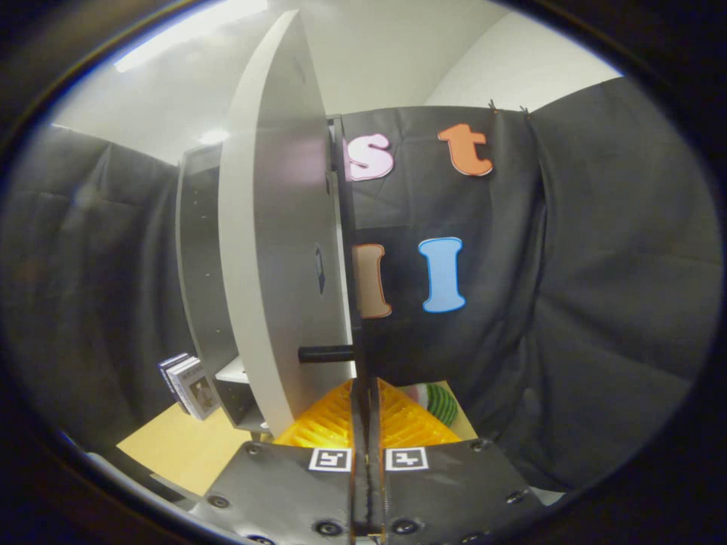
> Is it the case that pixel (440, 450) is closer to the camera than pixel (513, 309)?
Yes.
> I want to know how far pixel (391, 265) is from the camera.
Roughly 85.0 centimeters.
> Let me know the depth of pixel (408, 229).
Roughly 82.4 centimeters.
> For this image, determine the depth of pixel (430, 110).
Roughly 73.7 centimeters.
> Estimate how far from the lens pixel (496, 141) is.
Roughly 71.8 centimeters.
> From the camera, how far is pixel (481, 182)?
Roughly 76.9 centimeters.
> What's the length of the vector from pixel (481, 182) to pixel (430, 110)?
Roughly 38.7 centimeters.
